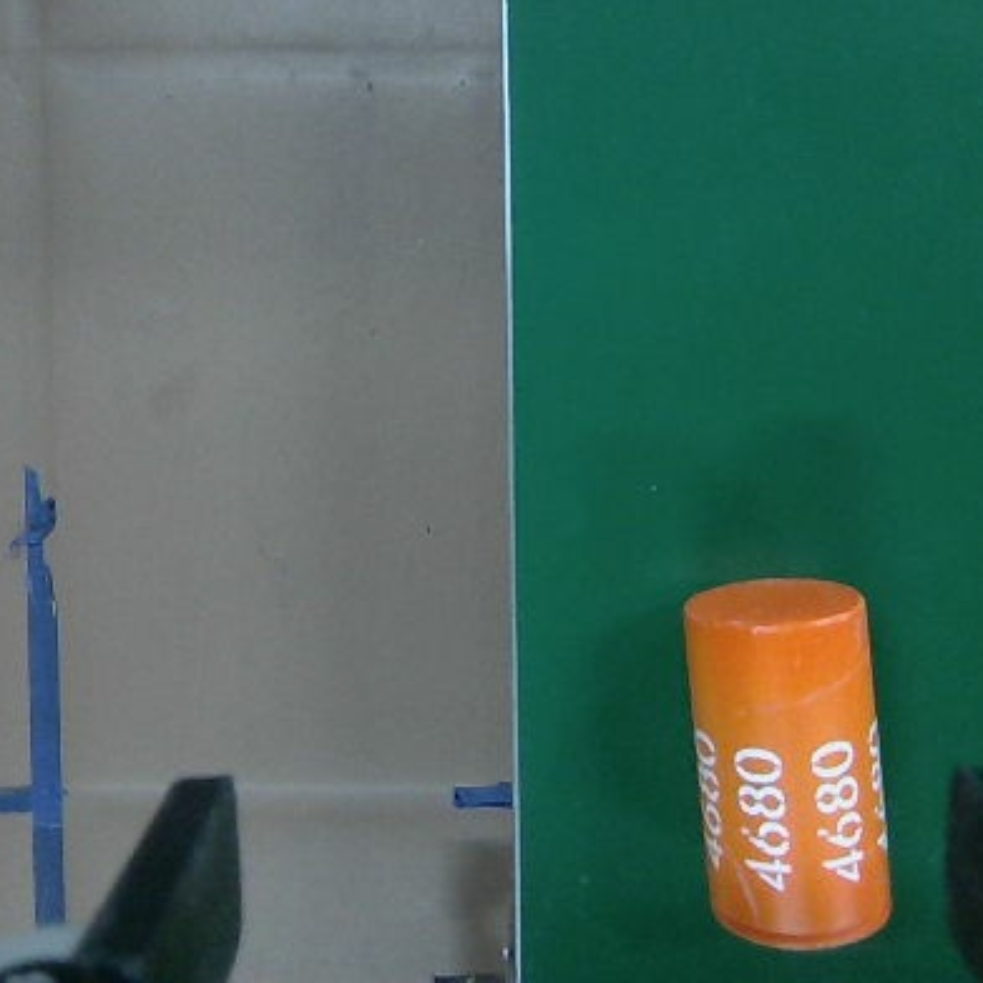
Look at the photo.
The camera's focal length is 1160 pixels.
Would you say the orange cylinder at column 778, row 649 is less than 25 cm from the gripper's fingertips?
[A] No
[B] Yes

[B] Yes

